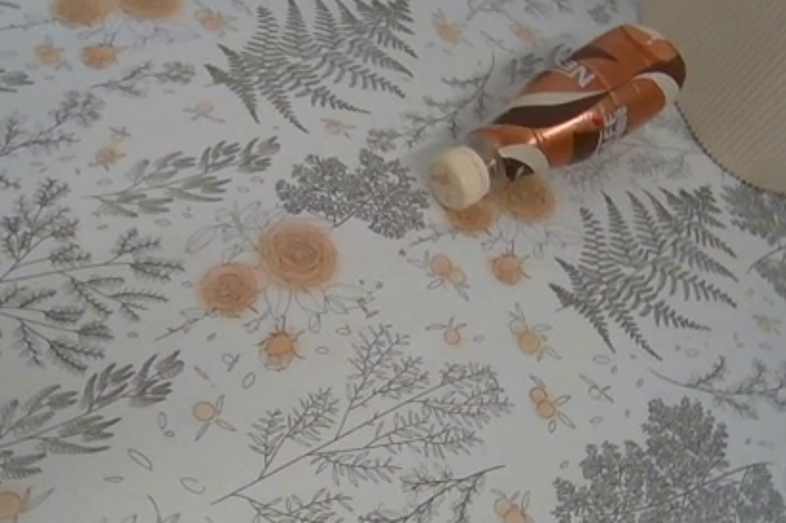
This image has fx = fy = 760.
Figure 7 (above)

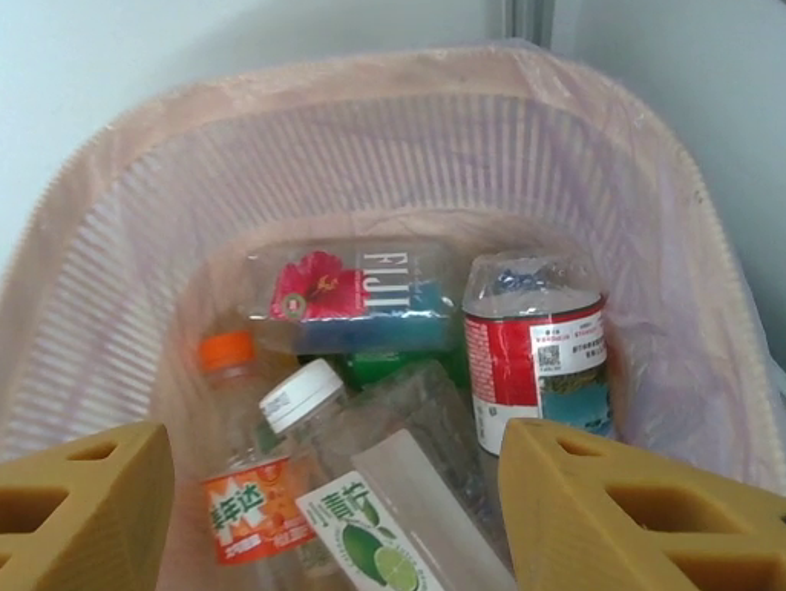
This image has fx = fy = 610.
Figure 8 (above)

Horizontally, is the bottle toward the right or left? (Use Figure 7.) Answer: Right
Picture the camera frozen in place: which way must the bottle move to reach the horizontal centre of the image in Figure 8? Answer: Right
